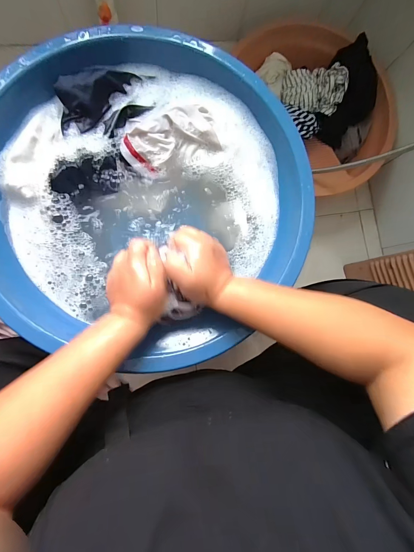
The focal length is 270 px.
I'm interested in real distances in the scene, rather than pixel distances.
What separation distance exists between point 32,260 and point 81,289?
0.083 m

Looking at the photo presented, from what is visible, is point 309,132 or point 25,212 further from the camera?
point 309,132

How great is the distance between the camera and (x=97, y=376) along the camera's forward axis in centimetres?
28.1

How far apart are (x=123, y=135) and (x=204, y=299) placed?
288 millimetres

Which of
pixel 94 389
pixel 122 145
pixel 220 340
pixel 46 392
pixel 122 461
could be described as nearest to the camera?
pixel 122 461

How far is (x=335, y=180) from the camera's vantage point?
30.46 inches

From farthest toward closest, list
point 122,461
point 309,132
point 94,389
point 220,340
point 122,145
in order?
point 309,132 > point 122,145 > point 220,340 > point 94,389 > point 122,461

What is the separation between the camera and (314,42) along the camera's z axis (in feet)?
2.506

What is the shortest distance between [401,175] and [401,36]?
346 millimetres

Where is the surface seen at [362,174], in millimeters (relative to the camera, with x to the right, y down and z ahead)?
(416, -273, 730)

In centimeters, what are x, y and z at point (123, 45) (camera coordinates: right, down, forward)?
(-13.4, -37.1, 43.9)

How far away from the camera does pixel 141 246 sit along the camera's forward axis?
342 millimetres

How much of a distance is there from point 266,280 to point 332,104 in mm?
641

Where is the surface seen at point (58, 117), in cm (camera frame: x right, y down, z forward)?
(-22.7, -24.3, 41.7)

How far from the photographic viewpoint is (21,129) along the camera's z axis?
40.7 centimetres

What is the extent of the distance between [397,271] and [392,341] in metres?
0.535

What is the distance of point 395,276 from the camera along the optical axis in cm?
69.3

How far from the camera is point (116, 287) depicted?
1.112 feet

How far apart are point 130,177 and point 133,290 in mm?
203

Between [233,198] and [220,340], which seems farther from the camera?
[233,198]

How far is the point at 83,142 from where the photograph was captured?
0.418 m

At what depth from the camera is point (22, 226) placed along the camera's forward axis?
0.406 metres

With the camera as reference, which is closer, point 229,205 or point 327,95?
point 229,205
